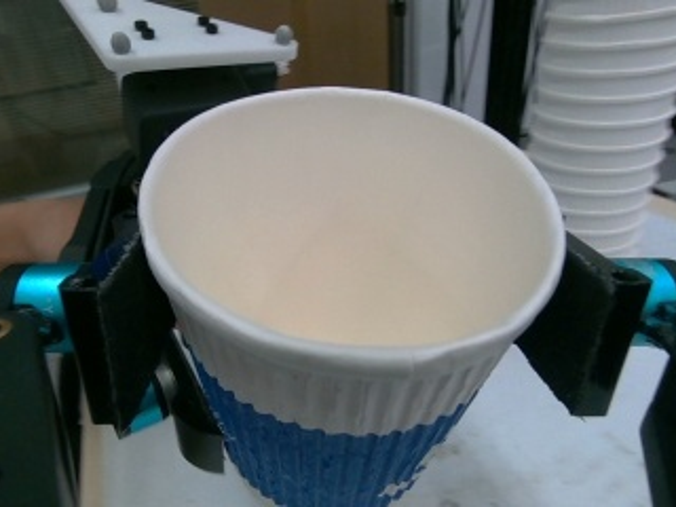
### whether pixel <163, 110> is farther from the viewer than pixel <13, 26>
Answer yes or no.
No

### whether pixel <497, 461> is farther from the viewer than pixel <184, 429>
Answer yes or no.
Yes

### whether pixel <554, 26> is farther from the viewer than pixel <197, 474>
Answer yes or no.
Yes

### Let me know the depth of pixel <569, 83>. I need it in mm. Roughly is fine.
288 millimeters

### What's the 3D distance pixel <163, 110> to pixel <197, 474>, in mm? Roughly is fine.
196 millimeters

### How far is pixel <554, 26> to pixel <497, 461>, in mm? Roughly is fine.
253 millimeters

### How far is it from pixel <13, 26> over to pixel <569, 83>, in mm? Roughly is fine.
1351 millimeters

